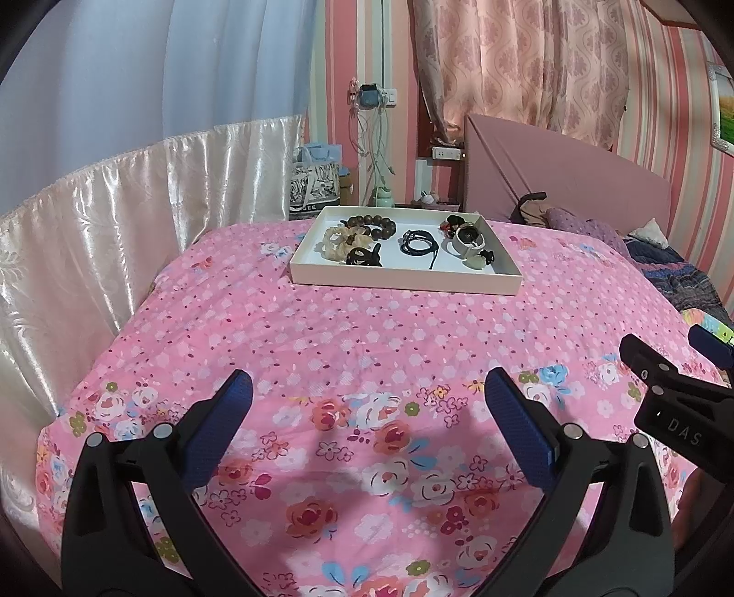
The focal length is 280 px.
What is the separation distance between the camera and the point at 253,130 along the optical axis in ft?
2.104

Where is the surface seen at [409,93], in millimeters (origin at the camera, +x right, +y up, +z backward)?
(212, 961, -1116)

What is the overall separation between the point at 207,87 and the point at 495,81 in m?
1.327

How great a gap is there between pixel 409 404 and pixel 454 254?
0.307 meters

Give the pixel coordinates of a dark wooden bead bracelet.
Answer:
(373, 225)

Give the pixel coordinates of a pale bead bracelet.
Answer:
[334, 240]

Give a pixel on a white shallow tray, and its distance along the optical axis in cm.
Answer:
(404,278), 37.9 cm

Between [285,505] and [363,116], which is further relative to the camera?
[363,116]

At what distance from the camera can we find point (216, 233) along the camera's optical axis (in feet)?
1.805

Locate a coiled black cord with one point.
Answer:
[419,242]

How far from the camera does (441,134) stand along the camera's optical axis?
4.062 ft

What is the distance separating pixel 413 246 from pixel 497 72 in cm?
127.0

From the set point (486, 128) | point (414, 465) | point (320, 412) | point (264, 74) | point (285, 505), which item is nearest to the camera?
point (285, 505)

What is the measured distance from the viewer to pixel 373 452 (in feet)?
0.680

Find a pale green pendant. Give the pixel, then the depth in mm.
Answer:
(473, 262), 439 mm

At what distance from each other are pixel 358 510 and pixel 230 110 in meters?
0.768

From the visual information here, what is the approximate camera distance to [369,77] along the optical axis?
106.9 centimetres

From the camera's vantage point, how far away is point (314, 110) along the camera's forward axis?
116.8cm

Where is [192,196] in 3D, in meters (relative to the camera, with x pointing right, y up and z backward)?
(-0.370, 0.205, -0.499)

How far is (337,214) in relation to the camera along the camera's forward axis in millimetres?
575

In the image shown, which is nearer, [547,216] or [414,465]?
[414,465]

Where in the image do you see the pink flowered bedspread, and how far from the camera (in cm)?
[367, 331], 32.8 cm

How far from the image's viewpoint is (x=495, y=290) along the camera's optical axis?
37.7 centimetres
